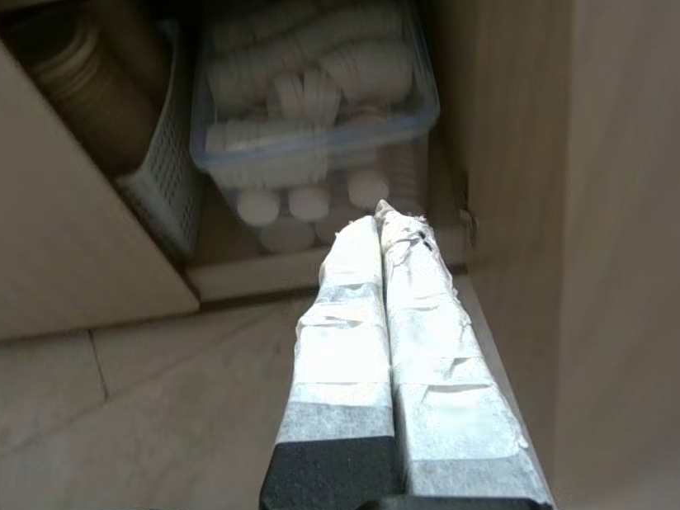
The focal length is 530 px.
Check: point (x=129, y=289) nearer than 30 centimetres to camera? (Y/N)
N
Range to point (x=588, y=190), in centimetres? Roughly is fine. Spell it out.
Thirty-three centimetres
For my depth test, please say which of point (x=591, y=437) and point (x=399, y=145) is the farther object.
Point (x=399, y=145)
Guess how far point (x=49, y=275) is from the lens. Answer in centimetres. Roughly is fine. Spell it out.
Seventy centimetres
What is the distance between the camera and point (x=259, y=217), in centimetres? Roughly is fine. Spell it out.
Seventy-three centimetres
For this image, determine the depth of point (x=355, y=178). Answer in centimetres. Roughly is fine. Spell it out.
Sixty-nine centimetres
